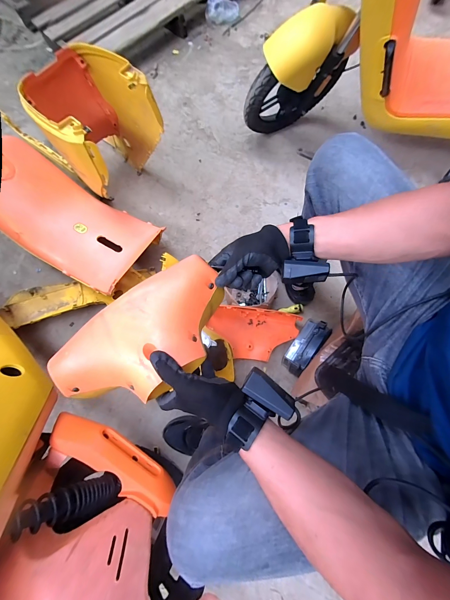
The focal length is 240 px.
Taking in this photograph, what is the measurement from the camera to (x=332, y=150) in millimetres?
419

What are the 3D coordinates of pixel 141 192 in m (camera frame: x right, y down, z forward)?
(-0.361, -0.469, 1.054)

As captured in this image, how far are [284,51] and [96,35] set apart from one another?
133.2 cm

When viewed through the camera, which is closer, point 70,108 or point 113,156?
point 70,108

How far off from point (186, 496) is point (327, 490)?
0.542ft

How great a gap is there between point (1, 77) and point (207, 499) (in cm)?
226.6

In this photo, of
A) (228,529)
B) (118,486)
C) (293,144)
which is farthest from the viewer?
(293,144)

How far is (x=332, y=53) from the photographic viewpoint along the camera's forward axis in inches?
28.14

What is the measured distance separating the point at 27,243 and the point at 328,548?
1.062m

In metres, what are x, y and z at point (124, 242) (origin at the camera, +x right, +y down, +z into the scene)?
(-0.339, -0.194, 0.818)

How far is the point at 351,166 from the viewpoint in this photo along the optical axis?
0.400 meters

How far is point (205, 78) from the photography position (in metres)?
1.280

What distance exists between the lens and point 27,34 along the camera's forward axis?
1.495 metres

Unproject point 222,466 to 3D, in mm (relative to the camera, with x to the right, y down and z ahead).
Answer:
(-3, 215, 313)

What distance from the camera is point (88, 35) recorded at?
4.476ft

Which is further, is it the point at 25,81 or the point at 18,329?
the point at 18,329

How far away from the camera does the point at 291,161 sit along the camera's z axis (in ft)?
3.437

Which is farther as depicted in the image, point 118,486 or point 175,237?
point 175,237

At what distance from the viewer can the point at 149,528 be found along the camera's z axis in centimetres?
44.1

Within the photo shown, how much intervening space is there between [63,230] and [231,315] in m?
0.647

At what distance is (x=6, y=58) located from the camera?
1.459 m

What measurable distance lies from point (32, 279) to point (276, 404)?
1087 mm

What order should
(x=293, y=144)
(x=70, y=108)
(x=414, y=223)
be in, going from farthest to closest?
1. (x=293, y=144)
2. (x=70, y=108)
3. (x=414, y=223)
